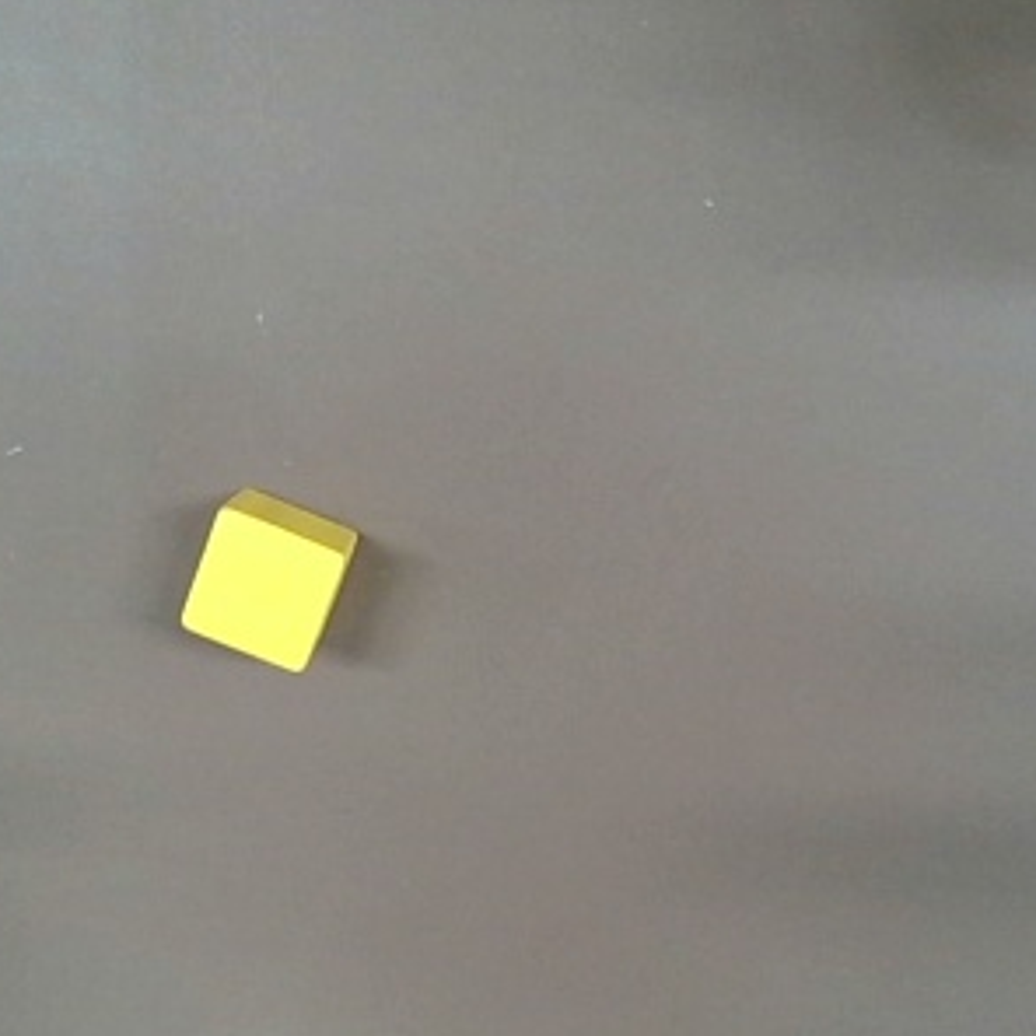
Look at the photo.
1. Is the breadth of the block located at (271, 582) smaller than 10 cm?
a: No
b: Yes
b
